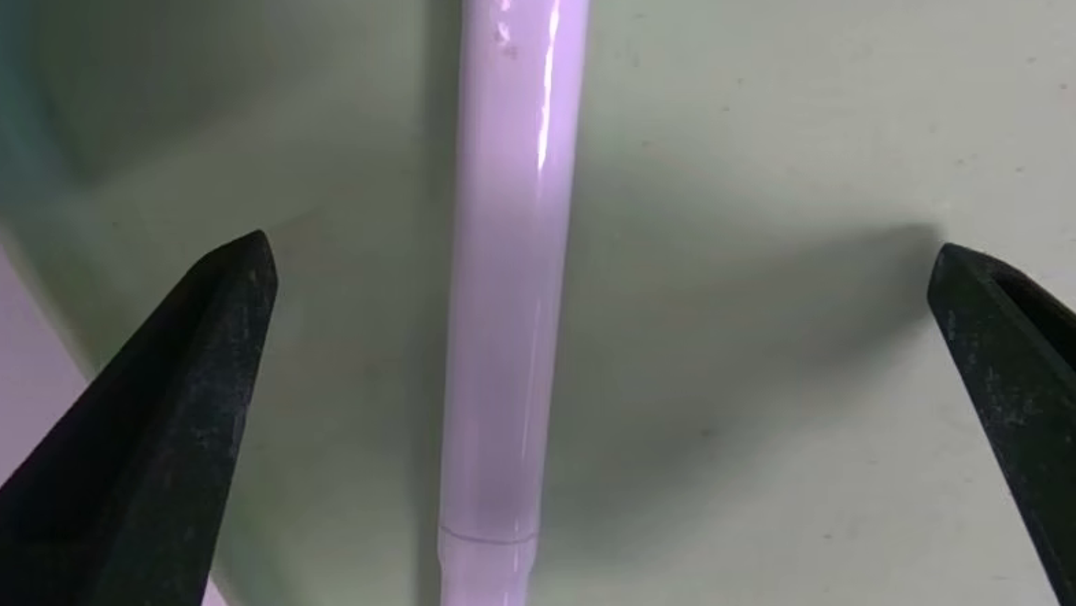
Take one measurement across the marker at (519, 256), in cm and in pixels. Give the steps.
Physical span ≈ 1.6 cm
Opposite edges: (453, 252), (565, 260)
Span in the image = sqrt((565 - 453)^2 + (260 - 252)^2) = 112 px
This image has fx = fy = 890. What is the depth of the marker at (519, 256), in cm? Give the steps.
Distance = focal length * physical span / span in the image = 890 * 1.6 / 112 = 12.7 cm
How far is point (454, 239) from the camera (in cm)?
12.5
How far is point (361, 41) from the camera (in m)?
0.12
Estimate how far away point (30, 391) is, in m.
0.15
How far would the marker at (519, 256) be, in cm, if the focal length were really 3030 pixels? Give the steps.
Distance = focal length * physical span / span in the image = 3030 * 1.6 / 112 = 43.3 cm
